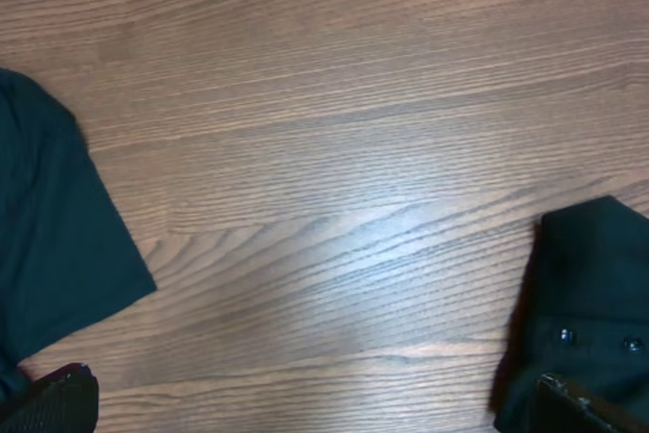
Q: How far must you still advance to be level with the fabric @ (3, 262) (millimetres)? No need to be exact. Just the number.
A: 265
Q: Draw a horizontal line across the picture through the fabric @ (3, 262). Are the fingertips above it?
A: no
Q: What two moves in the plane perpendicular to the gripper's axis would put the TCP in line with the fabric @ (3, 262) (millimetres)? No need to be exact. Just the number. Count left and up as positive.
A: +269, -125
